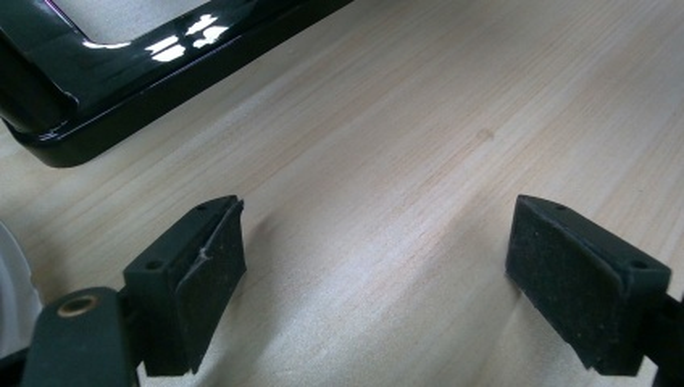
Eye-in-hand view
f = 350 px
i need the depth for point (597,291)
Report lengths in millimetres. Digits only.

60

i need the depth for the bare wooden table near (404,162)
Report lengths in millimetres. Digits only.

120

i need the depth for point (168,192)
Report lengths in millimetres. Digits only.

114

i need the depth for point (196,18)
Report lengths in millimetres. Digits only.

137

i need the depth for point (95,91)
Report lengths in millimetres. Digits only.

119

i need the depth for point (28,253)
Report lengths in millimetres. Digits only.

104

